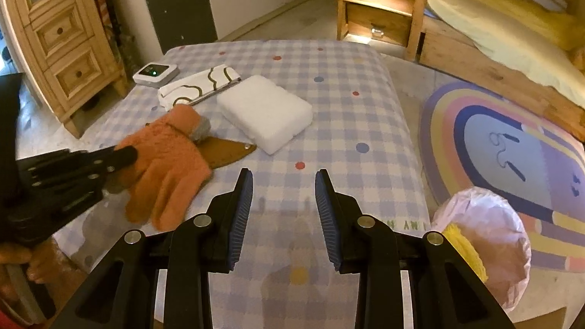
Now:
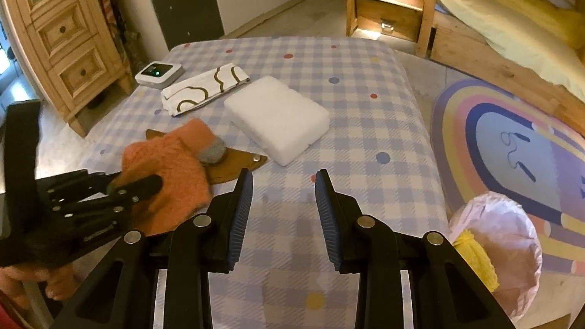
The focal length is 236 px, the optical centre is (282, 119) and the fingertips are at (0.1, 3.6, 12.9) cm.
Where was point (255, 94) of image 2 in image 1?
[245, 90]
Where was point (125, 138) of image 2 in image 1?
[123, 132]
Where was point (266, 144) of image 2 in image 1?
[254, 134]
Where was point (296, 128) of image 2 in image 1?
[282, 119]
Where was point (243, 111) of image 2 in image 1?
[234, 106]
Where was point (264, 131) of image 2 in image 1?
[253, 123]
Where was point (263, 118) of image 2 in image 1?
[252, 112]
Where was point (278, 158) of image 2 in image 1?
[265, 146]
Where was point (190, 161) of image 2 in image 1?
[182, 146]
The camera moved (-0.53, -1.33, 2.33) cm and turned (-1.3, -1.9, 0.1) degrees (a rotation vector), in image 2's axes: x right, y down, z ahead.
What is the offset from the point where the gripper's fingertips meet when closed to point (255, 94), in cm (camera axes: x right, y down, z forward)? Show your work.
Match in image 1: (245, 90)
Lens distortion: small
Without the rotation = (245, 90) rotated by (1.3, 1.9, -0.1) degrees = (253, 85)
Disparity in y = 85 − 94 = -9 px, too small to triangulate
Estimated depth ≈ 25.8 cm
Right of the camera = (x − centre x) × depth ÷ focal length = (255 − 282) × 25.8 ÷ 236 = -3.0 cm
Down from the camera = (y − centre y) × depth ÷ focal length = (94 − 119) × 25.8 ÷ 236 = -2.7 cm
From the fingertips = (right, down, depth) − fingertips = (-3.0, -2.7, 25.8) − (0.1, 3.6, 12.9) = (-3.1, -6.3, 12.9) cm
Would closing now pinch that exact spot? no
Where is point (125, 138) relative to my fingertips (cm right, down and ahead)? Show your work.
Match in image 1: (123, 132)
Lens distortion: too large to triangulate
Estimated depth ≈ 27.5 cm
Right of the camera ≈ -21.9 cm
Down from the camera ≈ 2.6 cm
From the fingertips = (right, down, depth) − fingertips = (-21.9, 2.6, 27.5) − (0.1, 3.6, 12.9) = (-22.0, -1.0, 14.6) cm
Would closing now pinch that exact spot? no
